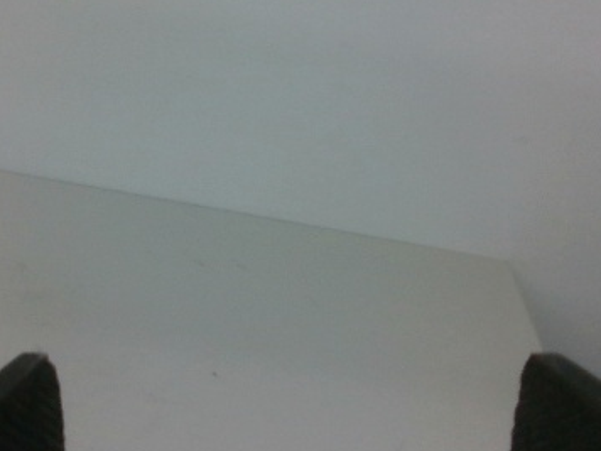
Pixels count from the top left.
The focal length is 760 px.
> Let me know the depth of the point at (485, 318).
0.606 meters
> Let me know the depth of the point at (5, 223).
0.584 meters
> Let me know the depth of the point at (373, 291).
0.608 meters
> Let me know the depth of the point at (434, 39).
0.599 meters
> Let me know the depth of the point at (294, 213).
0.678 meters
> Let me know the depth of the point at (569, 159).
0.642 meters
